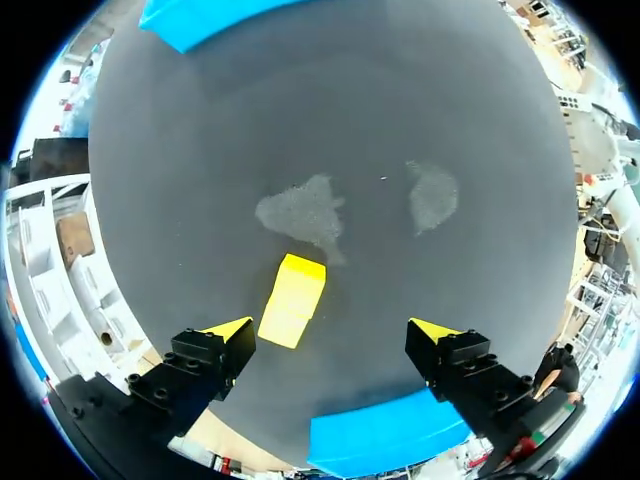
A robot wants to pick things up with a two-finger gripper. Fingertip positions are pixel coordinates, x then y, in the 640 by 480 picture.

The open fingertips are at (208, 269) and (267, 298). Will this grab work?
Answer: No

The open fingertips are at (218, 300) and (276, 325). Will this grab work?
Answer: No

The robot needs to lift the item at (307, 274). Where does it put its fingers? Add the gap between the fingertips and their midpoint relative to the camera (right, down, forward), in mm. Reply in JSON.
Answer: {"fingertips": [[260, 284], [325, 308]], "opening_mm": 54, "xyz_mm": [-28, 40, 157]}

